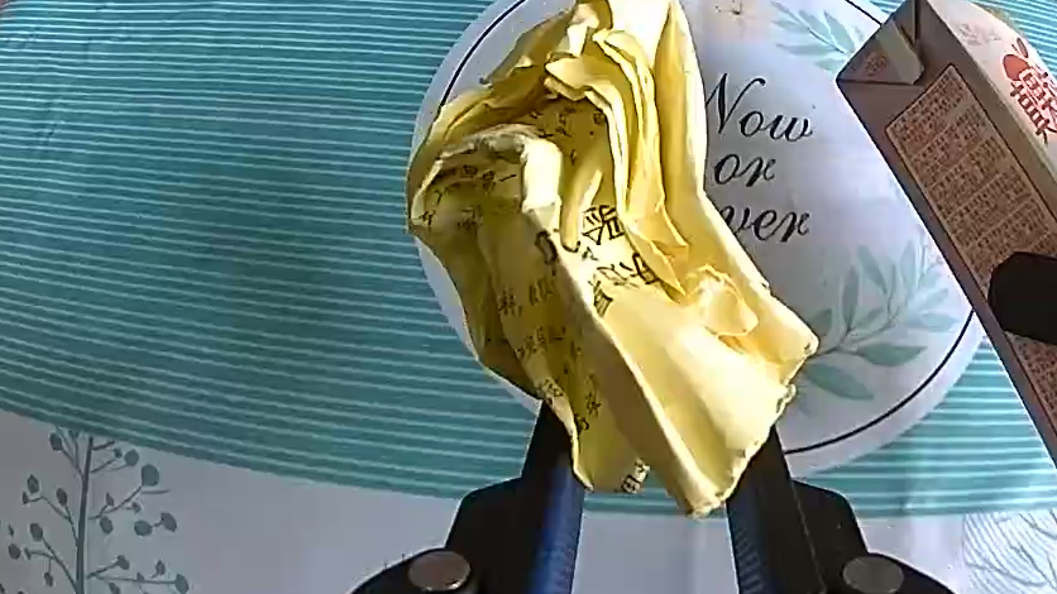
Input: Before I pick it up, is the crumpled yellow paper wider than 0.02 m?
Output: yes
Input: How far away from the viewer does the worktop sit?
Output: approximately 0.227 m
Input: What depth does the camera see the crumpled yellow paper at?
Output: approximately 0.089 m
